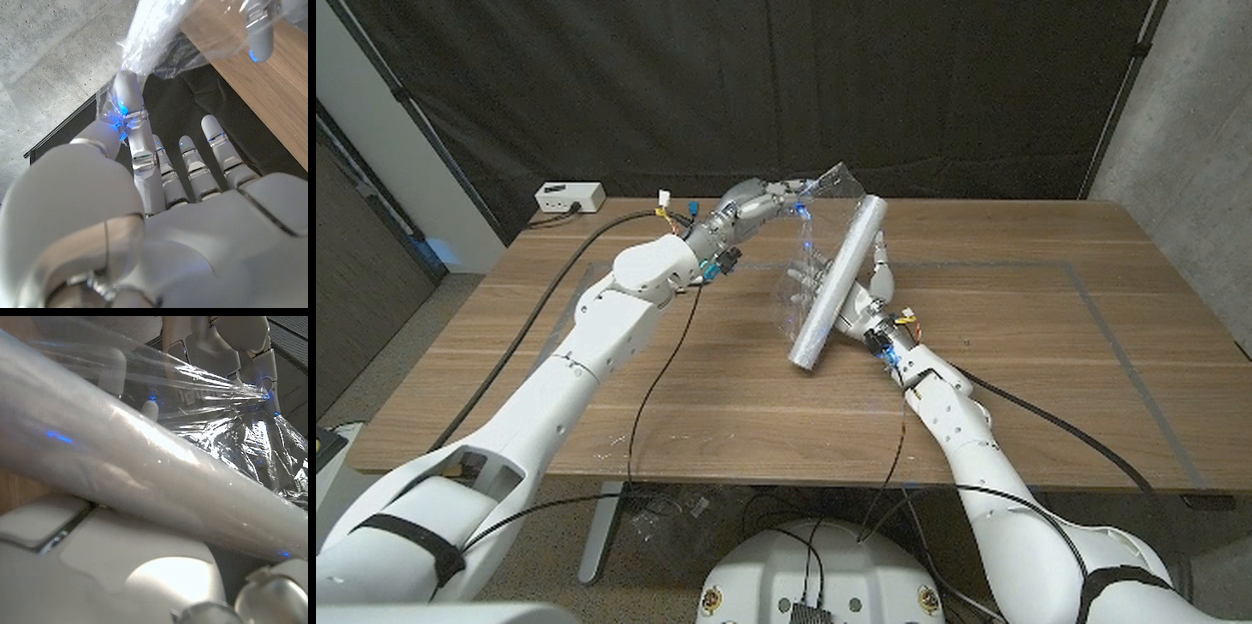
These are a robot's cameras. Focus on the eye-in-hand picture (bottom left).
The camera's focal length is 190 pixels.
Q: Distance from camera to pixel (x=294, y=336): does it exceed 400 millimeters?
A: yes
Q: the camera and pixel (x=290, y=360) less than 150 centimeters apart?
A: yes
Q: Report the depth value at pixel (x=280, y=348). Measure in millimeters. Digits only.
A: 684
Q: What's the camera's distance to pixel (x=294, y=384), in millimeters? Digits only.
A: 614
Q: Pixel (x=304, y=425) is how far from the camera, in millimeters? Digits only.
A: 550
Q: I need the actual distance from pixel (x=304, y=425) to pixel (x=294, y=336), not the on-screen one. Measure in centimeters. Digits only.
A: 37.2
